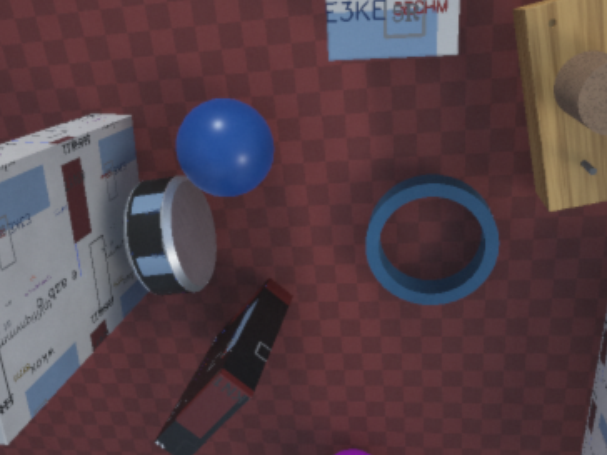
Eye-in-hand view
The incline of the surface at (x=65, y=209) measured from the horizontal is 90 deg.
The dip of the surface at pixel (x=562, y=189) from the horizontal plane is 0 deg.
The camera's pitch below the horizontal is 67 deg.
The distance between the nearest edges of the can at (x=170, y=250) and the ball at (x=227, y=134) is 0.5 cm.
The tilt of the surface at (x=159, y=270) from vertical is 76 deg.
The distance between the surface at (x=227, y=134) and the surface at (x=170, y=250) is 8.5 cm.
